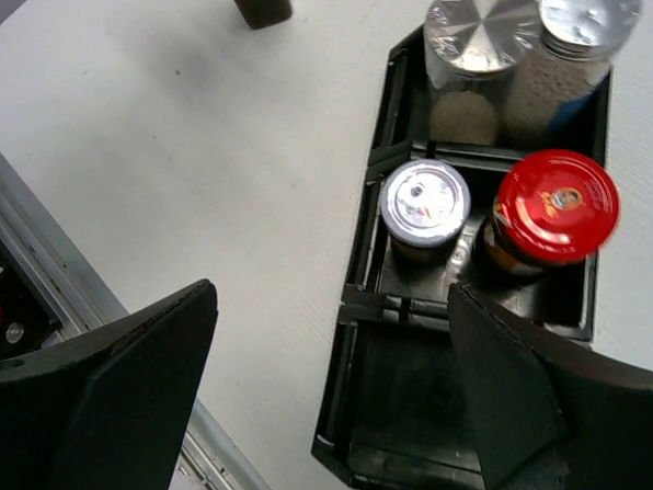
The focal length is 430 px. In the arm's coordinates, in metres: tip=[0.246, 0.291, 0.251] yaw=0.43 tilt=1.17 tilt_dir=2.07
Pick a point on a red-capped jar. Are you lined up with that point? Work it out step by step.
Red-capped jar: pixel (554, 214)
Where the gripper would land, going straight down: (387, 335)
Error right in the image ≈ 0.105 m
Error up in the image ≈ 0.057 m
Image right, in the arm's axes = (cos(yaw), sin(yaw)) = (cos(0.43), sin(0.43)) = (0.909, 0.417)
Image up, in the arm's axes = (-sin(yaw), cos(yaw)) = (-0.417, 0.909)
Move = error right × image right + error up × image up = 0.105 × (0.909, 0.417) + 0.057 × (-0.417, 0.909) = (0.072, 0.096) m
Goal = tip + move = (0.246, 0.291) + (0.072, 0.096) = (0.318, 0.387) m
Length of the move = √(0.072² + 0.096²) = 0.120 m
Lined up (within 0.02 m)? 0.120 ≥ 0.02, so no
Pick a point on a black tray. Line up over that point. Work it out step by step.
Black tray: pixel (391, 434)
Where the gripper would land, going straight down: (387, 335)
Error right in the image ≈ 0.001 m
Error up in the image ≈ -0.081 m
Image right, in the arm's axes = (cos(yaw), sin(yaw)) = (cos(0.43), sin(0.43)) = (0.909, 0.417)
Image up, in the arm's axes = (-sin(yaw), cos(yaw)) = (-0.417, 0.909)
Move = error right × image right + error up × image up = 0.001 × (0.909, 0.417) + (-0.081) × (-0.417, 0.909) = (0.035, -0.073) m
Goal = tip + move = (0.246, 0.291) + (0.035, -0.073) = (0.281, 0.218) m
Length of the move = √(0.035² + (-0.073)²) = 0.081 m
Already lined up (within 0.02 m)? 0.081 ≥ 0.02, so no
